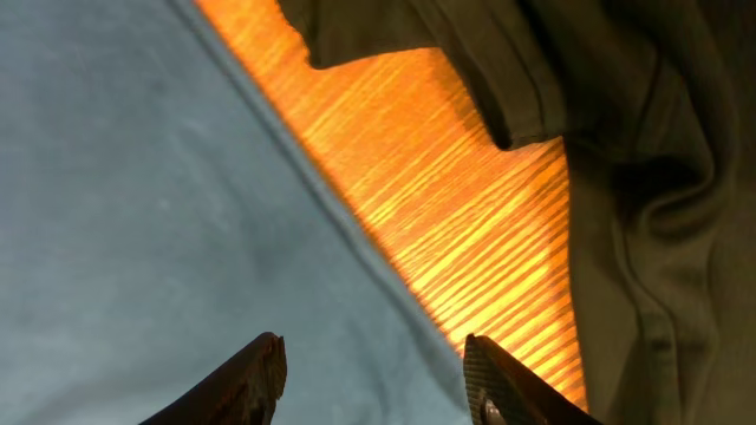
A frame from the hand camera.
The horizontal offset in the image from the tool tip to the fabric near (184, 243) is 0.104 m to the left.
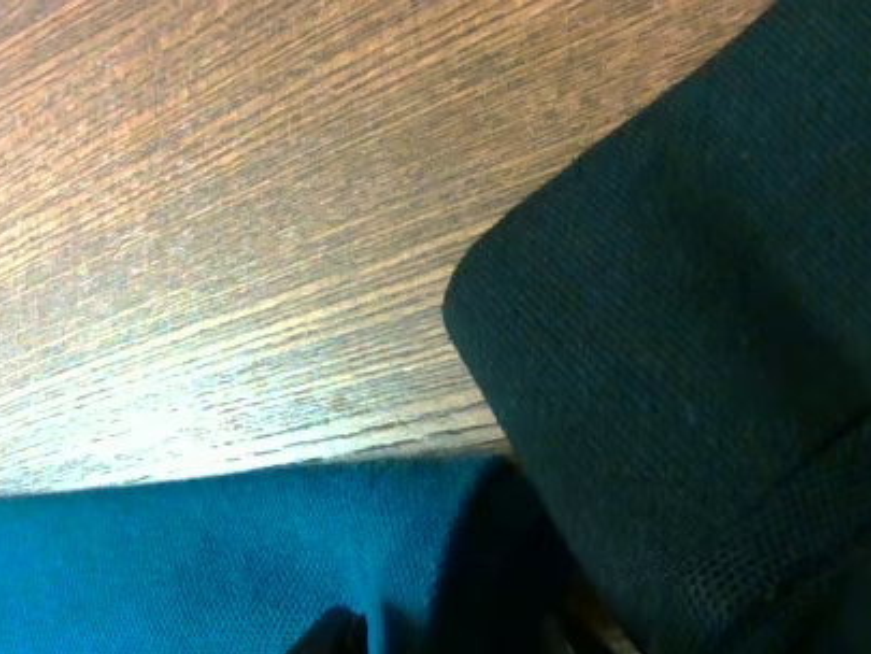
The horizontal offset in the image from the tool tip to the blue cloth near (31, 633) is 0.096 m to the left.
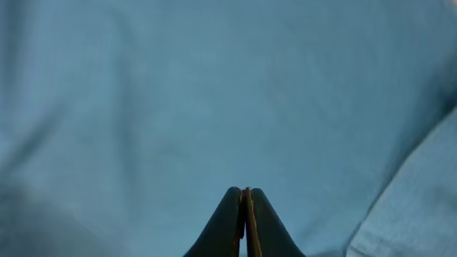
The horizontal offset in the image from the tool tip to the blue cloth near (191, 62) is 0.050 m to the left.
